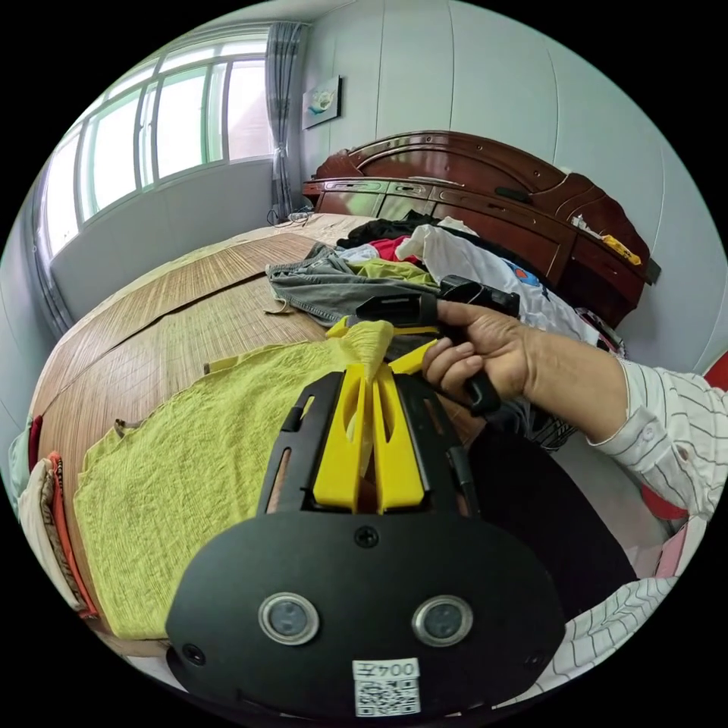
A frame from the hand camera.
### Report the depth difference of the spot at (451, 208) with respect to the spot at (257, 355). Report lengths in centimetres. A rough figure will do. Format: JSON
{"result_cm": 46}

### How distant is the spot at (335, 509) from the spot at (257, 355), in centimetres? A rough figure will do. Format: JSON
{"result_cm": 40}

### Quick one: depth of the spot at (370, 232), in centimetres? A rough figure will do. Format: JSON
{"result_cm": 77}

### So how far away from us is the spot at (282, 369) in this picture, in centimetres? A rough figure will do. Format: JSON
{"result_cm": 37}

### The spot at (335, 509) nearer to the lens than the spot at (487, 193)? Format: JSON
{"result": true}

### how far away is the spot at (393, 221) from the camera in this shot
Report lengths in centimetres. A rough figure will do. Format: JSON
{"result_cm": 79}

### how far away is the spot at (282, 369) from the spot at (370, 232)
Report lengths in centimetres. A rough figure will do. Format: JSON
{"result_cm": 71}

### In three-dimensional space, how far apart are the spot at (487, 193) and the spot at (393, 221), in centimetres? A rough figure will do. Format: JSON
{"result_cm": 51}

